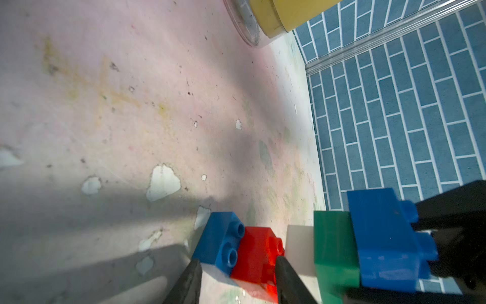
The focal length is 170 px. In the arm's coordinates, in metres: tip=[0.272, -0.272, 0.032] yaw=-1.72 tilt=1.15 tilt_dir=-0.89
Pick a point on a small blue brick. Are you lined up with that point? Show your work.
Small blue brick: at (218, 245)
Going straight down, the gripper lands at: (238, 259)
Gap right in the picture: about -0.010 m
Gap up in the picture: about 0.008 m
Picture right, in the arm's axes = (cos(yaw), sin(yaw)) = (cos(-1.72), sin(-1.72)) = (-0.149, -0.989)
Picture up, in the arm's axes = (-sin(yaw), cos(yaw)) = (0.989, -0.149)
Move = gap right * picture right + gap up * picture up = -0.010 * (-0.149, -0.989) + 0.008 * (0.989, -0.149) = (0.009, 0.009) m
Target = tip + move = (0.272, -0.272) + (0.009, 0.009) = (0.281, -0.263) m
Length of the move = sqrt(0.009^2 + 0.009^2) = 0.013 m
Lined up (within 0.02 m)? 0.013 < 0.02, so yes
